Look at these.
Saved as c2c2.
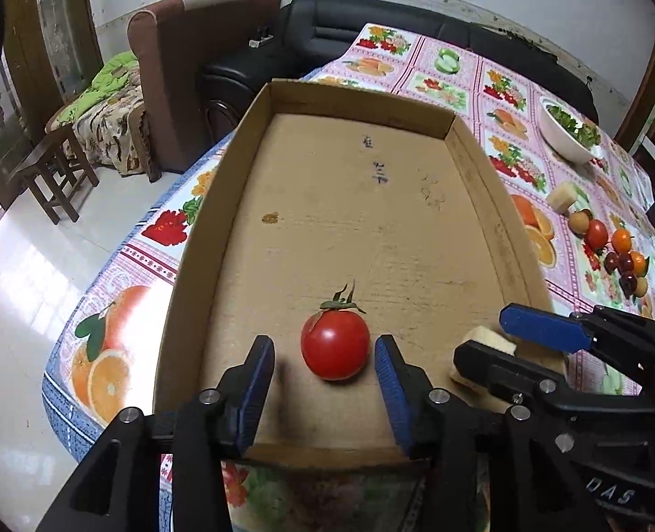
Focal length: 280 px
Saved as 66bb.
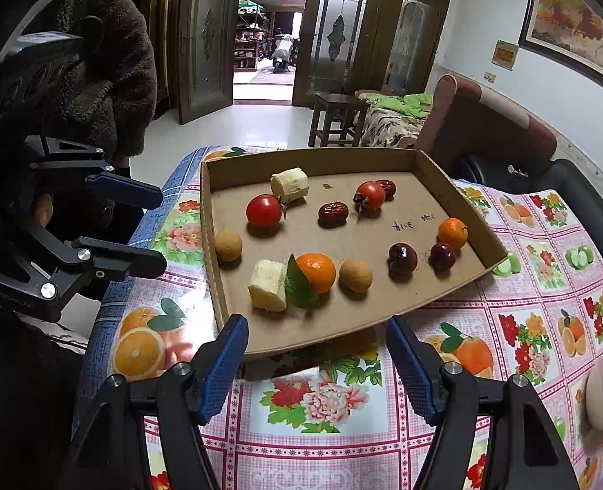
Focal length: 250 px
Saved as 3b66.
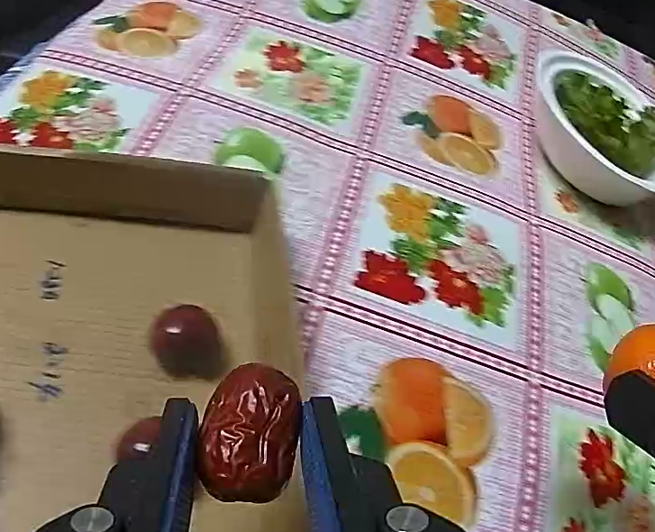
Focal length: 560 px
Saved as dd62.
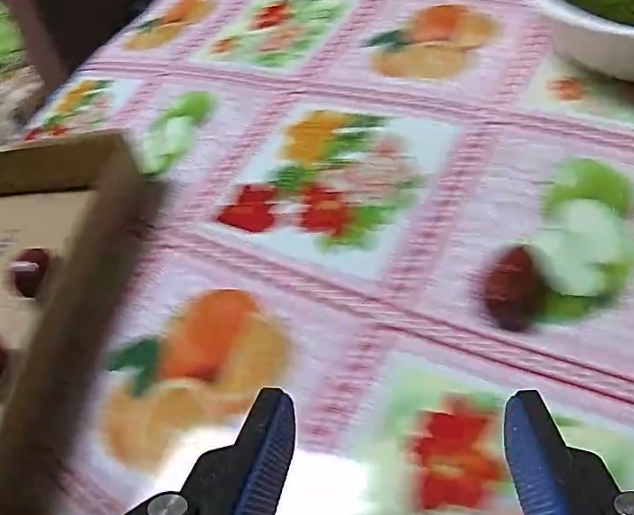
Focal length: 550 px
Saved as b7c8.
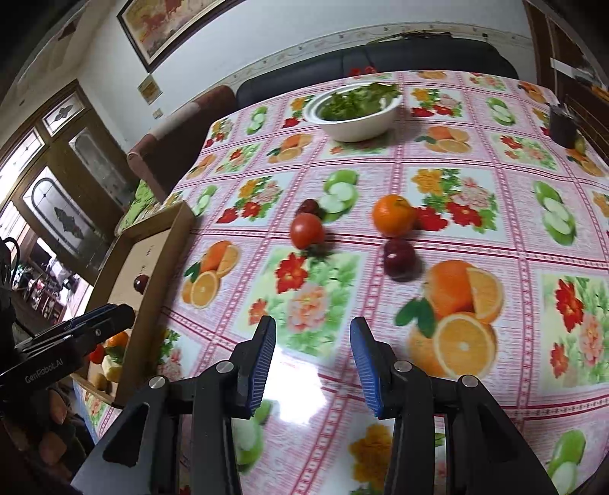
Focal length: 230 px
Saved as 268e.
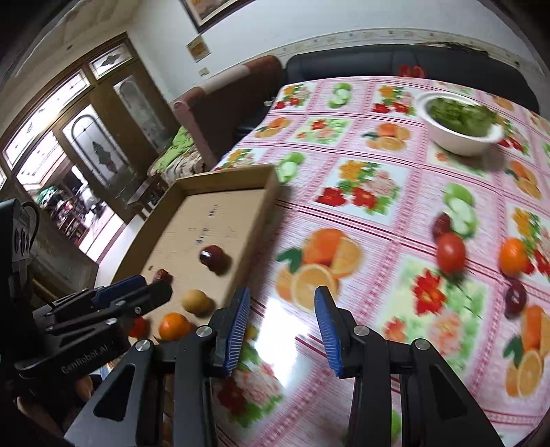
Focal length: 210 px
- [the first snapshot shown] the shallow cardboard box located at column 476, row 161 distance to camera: 22cm
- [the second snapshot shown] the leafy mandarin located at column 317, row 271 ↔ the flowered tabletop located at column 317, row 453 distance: 13cm
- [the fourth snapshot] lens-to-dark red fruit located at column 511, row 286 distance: 18cm
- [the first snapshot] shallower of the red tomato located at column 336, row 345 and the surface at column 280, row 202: the red tomato located at column 336, row 345
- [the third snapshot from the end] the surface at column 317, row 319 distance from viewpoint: 21cm
